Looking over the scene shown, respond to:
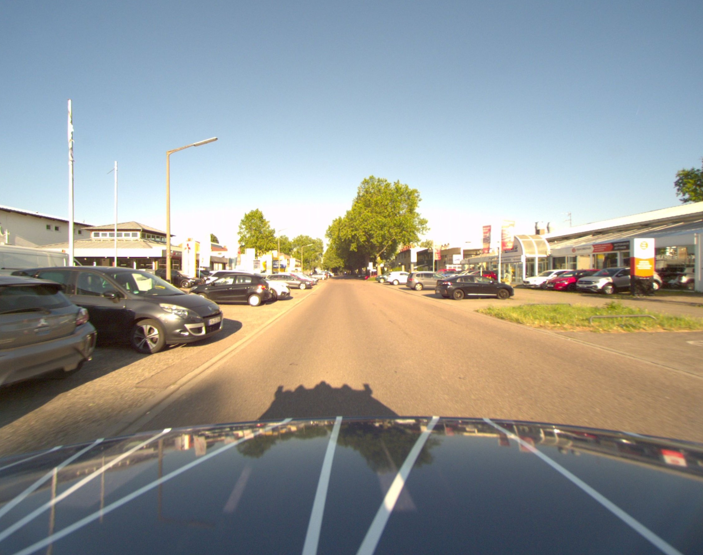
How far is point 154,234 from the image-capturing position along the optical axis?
116ft

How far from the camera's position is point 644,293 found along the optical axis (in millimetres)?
16227

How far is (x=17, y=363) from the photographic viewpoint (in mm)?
2977

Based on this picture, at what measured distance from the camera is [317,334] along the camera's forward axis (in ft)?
26.1

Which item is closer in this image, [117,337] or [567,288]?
[117,337]

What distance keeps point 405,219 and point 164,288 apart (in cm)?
4258

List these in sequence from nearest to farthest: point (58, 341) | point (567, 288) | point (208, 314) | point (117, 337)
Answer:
point (58, 341), point (117, 337), point (208, 314), point (567, 288)

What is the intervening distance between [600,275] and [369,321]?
1708 cm

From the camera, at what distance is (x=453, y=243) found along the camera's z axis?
4801cm

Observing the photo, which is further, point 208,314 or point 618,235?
point 618,235

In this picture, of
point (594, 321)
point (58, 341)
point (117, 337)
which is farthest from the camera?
point (594, 321)

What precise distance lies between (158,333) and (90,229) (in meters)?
38.8

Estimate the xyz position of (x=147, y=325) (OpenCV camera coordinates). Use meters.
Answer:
(-3.70, 0.87, 5.03)

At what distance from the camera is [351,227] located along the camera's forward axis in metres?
51.5

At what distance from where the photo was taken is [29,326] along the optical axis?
3195 millimetres

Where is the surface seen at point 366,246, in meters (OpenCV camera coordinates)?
(3.16, -7.06, 65.95)

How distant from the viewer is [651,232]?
1977 centimetres

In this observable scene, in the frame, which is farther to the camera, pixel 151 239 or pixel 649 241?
pixel 151 239

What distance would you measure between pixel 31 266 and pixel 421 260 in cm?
6520

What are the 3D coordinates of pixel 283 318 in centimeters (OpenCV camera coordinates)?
(-265, 158, 1086)

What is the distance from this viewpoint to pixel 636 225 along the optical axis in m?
25.9

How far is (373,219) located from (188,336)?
141 feet

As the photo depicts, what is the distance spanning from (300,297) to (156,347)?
14293 millimetres
